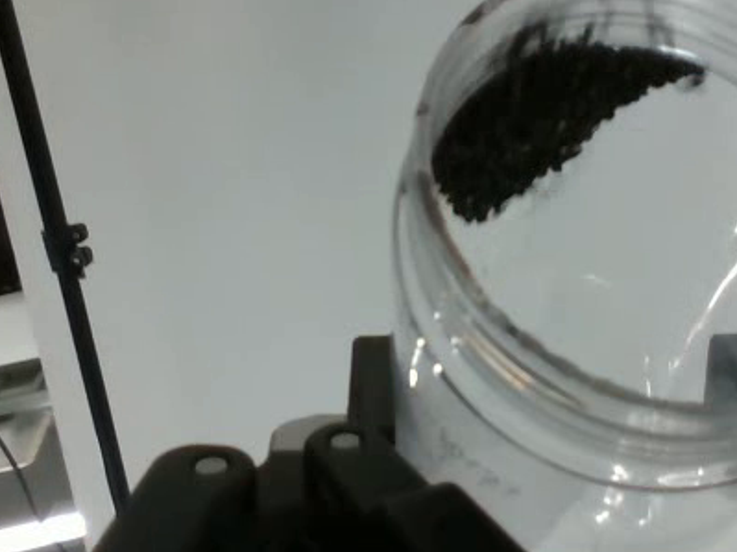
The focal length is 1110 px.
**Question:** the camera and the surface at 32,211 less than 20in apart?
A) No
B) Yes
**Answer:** A

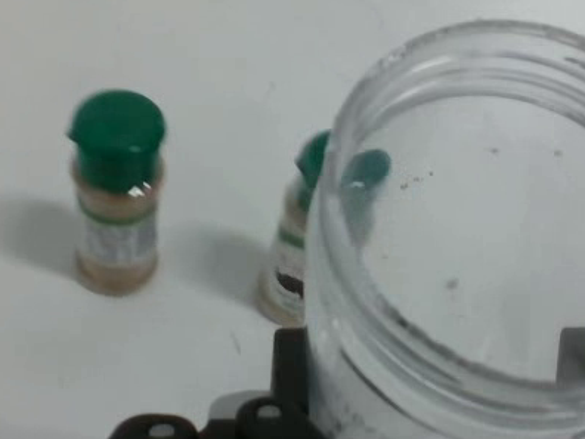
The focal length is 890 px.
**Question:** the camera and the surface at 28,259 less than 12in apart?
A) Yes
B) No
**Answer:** B

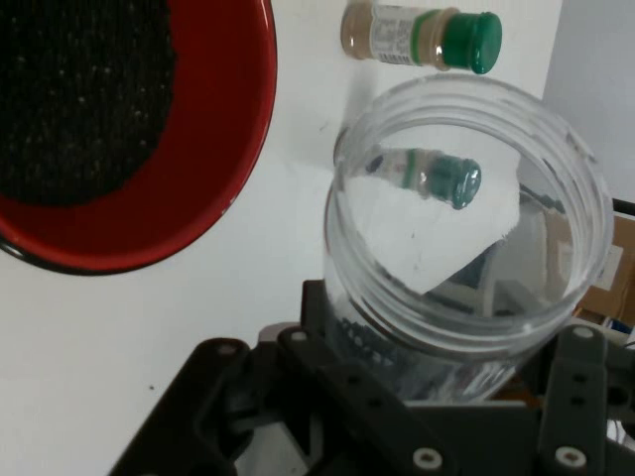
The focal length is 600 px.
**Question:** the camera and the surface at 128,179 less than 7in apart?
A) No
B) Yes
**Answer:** A

